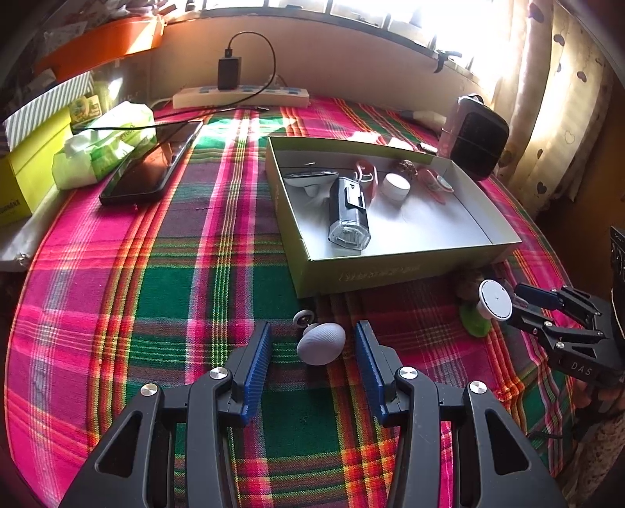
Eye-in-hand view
| additional distance the surface at [433, 110] beyond the surface at [393, 70] | 7.9 centimetres |
| distance from the surface at [325, 253] to the surface at [433, 110] | 62.6 centimetres |
| the surface at [457, 263] depth value | 16.6 centimetres |
| the surface at [446, 426] to the surface at [457, 263] dist | 12.2 centimetres |
| the surface at [446, 426] camera distance | 10.5 centimetres |
